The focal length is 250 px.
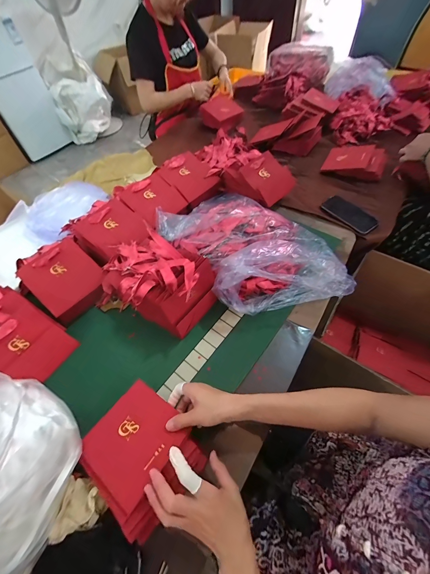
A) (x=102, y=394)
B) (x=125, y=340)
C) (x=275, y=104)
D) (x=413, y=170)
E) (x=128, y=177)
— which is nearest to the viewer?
(x=102, y=394)

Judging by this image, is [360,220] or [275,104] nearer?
[360,220]

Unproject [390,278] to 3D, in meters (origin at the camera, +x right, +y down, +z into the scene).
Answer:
(0.536, -0.025, 0.777)

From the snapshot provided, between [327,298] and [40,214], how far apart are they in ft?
2.691

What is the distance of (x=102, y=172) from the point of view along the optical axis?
3.119 ft

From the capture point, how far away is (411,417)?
351mm

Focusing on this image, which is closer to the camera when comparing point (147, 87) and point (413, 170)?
point (413, 170)

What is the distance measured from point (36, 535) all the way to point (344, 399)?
1.548 ft

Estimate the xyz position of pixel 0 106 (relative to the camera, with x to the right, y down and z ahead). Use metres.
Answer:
(-1.380, -1.159, 1.638)

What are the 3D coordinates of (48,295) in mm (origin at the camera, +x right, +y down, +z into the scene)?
(-370, 20, 565)

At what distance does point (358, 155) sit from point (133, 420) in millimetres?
997

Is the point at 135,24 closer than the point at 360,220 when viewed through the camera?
No

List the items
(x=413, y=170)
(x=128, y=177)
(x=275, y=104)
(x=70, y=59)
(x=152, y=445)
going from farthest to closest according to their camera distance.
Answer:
(x=70, y=59)
(x=275, y=104)
(x=128, y=177)
(x=413, y=170)
(x=152, y=445)

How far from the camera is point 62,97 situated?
1829 millimetres

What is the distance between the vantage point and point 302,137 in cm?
92.8

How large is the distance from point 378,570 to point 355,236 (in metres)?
0.651

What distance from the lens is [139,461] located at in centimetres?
39.3

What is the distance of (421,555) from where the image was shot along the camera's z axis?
0.208m

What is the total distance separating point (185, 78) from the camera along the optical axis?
1.115 m

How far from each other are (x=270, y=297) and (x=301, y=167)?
56.4 cm

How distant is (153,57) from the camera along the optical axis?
1062 millimetres

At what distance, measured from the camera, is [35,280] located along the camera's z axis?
0.566m

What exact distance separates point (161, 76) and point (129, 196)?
0.787 m
